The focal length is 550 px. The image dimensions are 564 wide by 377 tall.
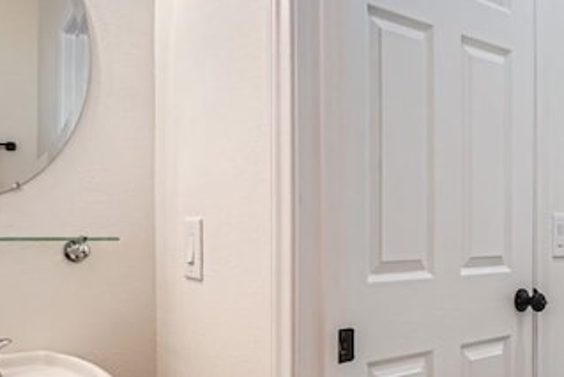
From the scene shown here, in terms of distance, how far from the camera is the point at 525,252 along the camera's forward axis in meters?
1.54

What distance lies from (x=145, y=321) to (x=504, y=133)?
1094mm

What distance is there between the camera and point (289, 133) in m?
1.01

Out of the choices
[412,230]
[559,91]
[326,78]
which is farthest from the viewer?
[559,91]

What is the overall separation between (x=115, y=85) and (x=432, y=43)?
82cm

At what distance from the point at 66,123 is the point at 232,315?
2.21 ft

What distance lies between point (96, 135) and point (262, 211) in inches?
24.3

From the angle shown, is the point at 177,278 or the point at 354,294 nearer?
the point at 354,294

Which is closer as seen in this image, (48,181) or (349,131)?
(349,131)

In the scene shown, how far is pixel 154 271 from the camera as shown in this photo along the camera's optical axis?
1.51m

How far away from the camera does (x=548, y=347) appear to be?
1.60m

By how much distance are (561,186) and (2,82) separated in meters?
1.58

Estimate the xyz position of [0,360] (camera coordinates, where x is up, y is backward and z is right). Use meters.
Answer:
(-0.41, -1.26, -0.67)

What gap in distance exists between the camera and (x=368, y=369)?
115cm

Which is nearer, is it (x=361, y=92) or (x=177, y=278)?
(x=361, y=92)

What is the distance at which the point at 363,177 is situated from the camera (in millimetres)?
1155

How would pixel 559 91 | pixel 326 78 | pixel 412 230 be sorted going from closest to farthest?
pixel 326 78 < pixel 412 230 < pixel 559 91

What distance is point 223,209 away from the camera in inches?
46.6

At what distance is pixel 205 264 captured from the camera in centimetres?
124

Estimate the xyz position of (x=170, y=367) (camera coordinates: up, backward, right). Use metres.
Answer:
(-0.47, -1.41, -0.29)

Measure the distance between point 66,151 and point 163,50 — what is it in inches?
14.9

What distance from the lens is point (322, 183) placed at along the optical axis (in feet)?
3.44

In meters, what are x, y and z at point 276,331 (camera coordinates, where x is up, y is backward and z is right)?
(-0.27, -1.02, -0.01)
